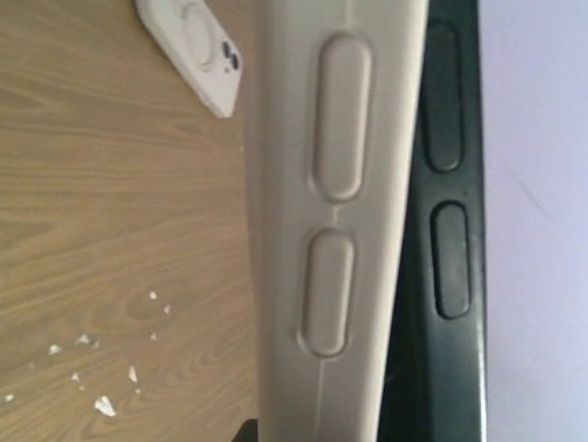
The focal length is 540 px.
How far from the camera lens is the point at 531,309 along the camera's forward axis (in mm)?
711

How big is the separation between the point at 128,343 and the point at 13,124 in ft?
0.546

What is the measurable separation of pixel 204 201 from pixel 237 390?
0.650ft

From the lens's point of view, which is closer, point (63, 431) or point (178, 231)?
point (63, 431)

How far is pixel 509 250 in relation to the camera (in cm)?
71.5

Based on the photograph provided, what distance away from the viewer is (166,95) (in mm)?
446

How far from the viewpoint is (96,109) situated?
363 mm

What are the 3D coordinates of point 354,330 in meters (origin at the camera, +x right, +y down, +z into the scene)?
(0.005, 0.009, 0.044)

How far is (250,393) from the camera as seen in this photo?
22.50 inches

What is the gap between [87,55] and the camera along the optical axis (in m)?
0.358

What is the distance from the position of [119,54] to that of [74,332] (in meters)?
0.197

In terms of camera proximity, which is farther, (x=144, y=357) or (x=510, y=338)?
(x=510, y=338)

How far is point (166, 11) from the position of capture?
428 millimetres

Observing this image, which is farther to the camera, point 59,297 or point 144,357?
point 144,357

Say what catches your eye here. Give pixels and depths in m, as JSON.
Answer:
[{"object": "phone case", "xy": [337, 198], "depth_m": 0.041}]

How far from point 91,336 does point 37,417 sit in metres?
0.060

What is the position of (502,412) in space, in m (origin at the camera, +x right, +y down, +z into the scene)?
(0.294, 0.269, 0.734)

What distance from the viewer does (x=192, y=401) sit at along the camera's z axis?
45.7 cm
